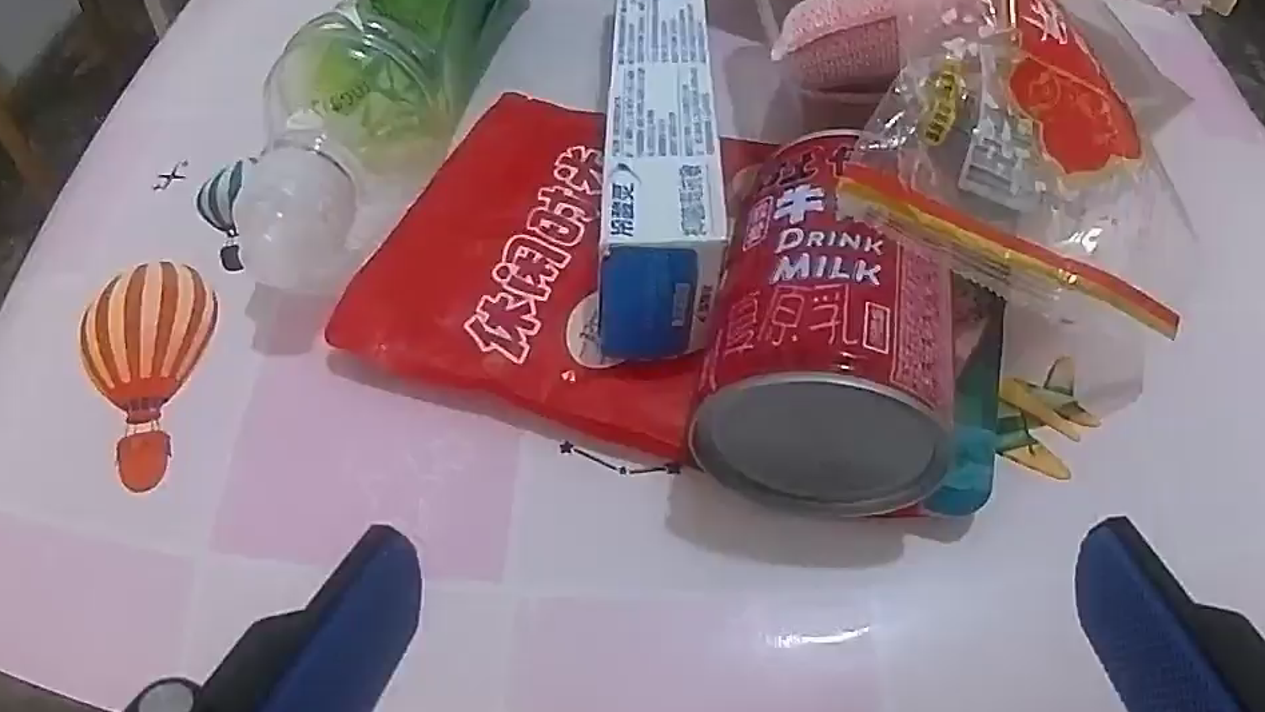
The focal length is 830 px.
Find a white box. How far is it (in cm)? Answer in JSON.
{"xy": [660, 123], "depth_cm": 23.9}
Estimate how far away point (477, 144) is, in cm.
28.9
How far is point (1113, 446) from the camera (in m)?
0.245
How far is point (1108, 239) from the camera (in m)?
0.220
